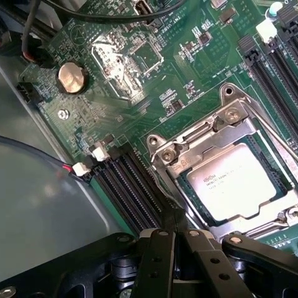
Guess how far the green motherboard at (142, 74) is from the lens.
approx. 15.6 centimetres
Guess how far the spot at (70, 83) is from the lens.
approx. 16.7 centimetres
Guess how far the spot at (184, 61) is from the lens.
approx. 14.6 centimetres
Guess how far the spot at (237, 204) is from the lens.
approx. 15.0 centimetres
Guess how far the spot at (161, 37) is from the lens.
approx. 14.7 centimetres
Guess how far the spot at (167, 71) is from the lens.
approx. 15.0 centimetres
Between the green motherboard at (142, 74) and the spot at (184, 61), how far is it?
approx. 2.7 centimetres
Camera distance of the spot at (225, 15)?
approx. 13.3 centimetres
